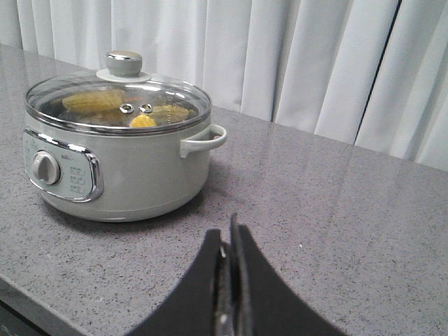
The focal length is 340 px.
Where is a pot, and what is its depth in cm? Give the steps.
Location: (140, 176)
Opposite edges: (29, 179), (211, 101)
Span in pixels = sqrt((211 - 29)**2 + (179 - 101)**2) = 198 px
Physical span ~ 25.1 cm
Distance from the camera = focal length * physical span / span in pixels = 340 * 25.1 / 198 = 43.1 cm
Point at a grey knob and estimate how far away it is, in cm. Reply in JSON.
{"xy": [124, 63], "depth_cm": 44.2}
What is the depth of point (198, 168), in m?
0.46
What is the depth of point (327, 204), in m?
0.55
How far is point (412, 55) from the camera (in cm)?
66.3
